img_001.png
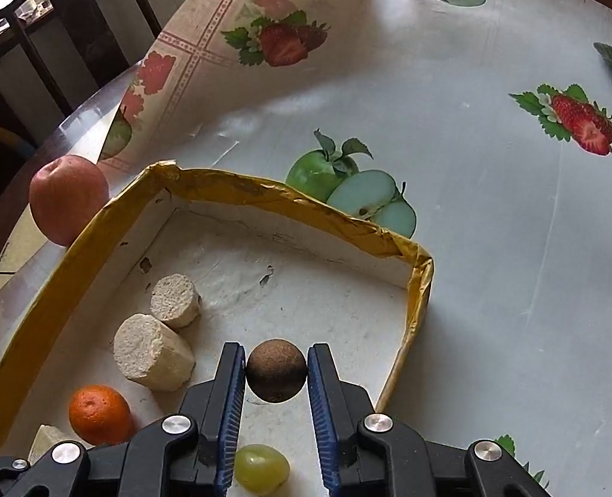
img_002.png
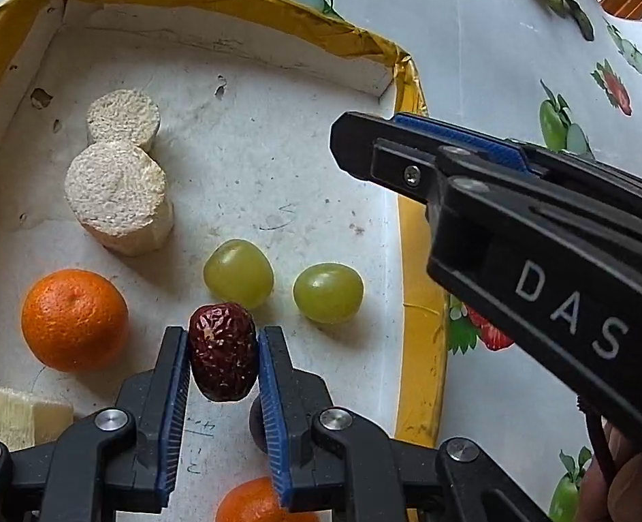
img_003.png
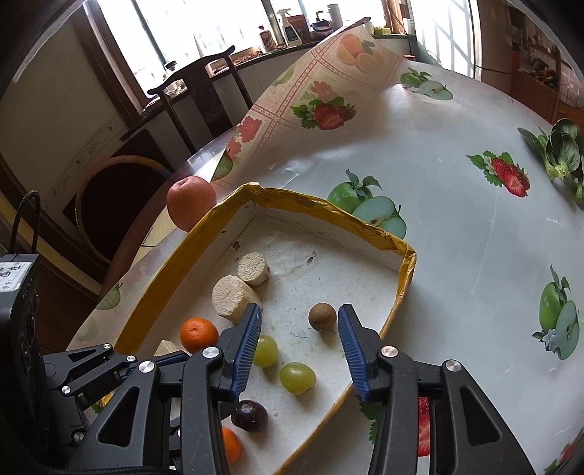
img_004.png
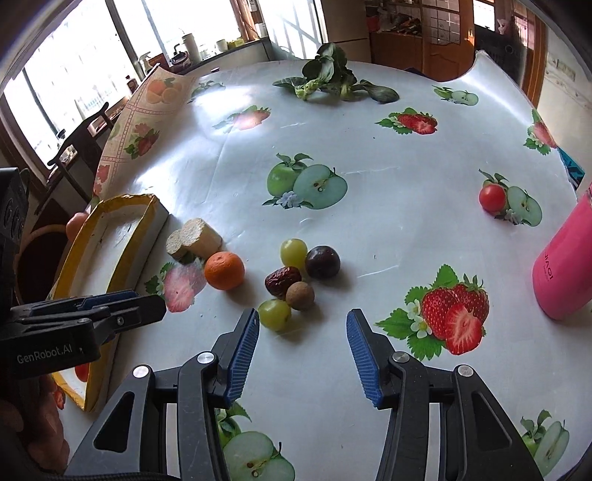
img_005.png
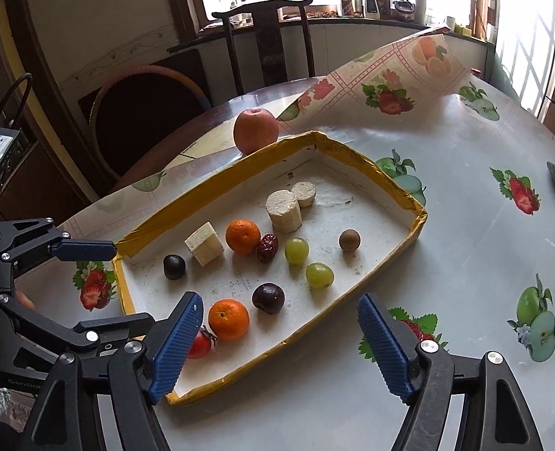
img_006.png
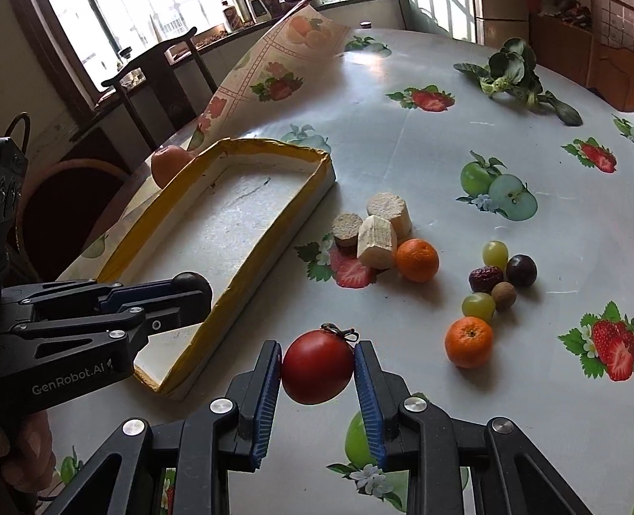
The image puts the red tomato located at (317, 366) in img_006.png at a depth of 0.109m.
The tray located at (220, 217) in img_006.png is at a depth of 0.353m.
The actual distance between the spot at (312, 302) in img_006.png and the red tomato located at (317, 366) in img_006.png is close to 0.144m.
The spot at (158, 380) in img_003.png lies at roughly 0.062m from the camera.
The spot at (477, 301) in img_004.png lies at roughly 0.134m from the camera.
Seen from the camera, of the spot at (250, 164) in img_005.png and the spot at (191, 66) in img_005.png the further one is the spot at (191, 66) in img_005.png.
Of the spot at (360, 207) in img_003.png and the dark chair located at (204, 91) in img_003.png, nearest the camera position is the spot at (360, 207) in img_003.png.
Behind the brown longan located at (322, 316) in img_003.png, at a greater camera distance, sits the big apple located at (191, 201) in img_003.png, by 0.088m.
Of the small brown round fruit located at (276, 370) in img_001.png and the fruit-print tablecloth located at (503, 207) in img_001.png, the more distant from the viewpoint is the fruit-print tablecloth.
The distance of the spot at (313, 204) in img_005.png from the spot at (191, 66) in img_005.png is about 1.162m.
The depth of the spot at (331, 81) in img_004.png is 0.311m.
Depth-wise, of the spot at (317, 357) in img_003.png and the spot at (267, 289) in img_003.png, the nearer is the spot at (317, 357) in img_003.png.
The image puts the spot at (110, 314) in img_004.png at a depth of 0.089m.
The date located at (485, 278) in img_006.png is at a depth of 0.207m.
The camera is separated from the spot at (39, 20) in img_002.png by 0.131m.
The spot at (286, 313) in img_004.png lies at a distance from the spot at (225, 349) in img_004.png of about 0.080m.
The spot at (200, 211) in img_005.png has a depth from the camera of 0.291m.
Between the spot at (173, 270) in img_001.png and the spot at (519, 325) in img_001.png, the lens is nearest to the spot at (519, 325) in img_001.png.
